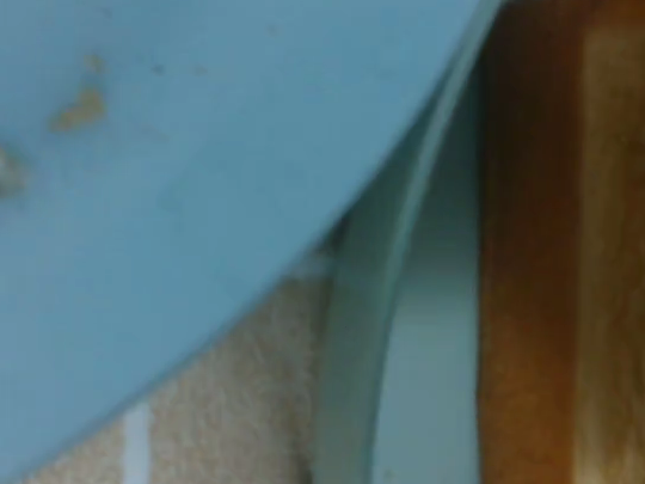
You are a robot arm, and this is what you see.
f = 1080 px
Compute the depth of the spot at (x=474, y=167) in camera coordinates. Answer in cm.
About 12.8 cm
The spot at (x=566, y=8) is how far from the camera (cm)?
About 11.5 cm
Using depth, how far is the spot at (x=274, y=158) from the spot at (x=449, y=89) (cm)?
About 1.8 cm
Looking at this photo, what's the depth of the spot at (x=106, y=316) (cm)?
About 8.8 cm
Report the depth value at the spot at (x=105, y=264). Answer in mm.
About 91 mm
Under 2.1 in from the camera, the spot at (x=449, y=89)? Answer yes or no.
No
